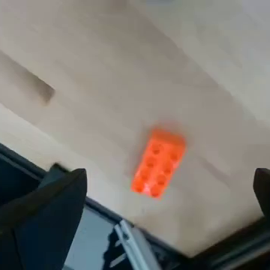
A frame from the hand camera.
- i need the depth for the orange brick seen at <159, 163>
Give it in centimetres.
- 21.5 cm.
